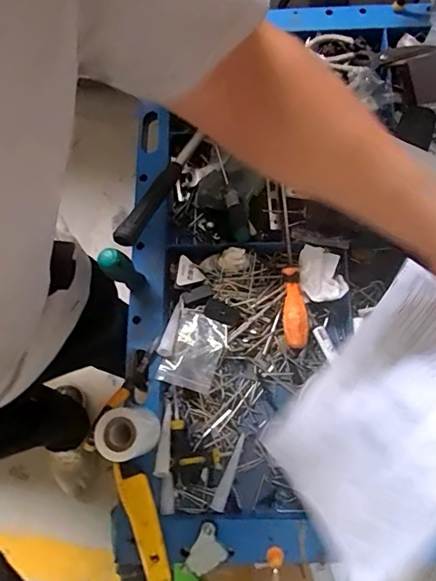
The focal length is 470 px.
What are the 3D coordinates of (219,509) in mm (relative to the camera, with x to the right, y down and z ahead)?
(3, 274, 587)

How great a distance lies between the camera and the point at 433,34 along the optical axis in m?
0.678

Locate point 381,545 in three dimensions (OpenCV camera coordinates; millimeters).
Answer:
(168, 261, 469)

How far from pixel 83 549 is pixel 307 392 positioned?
0.995 meters

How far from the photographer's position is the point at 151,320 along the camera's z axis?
2.041ft

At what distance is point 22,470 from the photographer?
137.7 centimetres

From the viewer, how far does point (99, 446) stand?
0.531m

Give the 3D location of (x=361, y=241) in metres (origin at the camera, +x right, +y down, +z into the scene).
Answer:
(0.196, -0.067, 0.620)

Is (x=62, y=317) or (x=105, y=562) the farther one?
(x=105, y=562)

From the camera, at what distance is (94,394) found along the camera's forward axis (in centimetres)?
135.4

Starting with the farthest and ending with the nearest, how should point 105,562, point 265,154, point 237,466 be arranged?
point 105,562 > point 237,466 > point 265,154

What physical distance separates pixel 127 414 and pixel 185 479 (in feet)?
0.450

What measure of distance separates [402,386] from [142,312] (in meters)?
0.337

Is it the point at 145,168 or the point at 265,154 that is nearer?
the point at 265,154

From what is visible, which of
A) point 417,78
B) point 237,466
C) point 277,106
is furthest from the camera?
point 417,78

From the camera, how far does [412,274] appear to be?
0.499m

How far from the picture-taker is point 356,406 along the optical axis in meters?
0.528

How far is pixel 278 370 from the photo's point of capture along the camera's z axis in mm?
623

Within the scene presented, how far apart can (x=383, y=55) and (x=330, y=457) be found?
57.0cm

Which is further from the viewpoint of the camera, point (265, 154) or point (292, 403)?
point (292, 403)

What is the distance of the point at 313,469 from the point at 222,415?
0.452 feet

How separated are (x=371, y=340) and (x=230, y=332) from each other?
0.185 m

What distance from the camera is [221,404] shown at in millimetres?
621
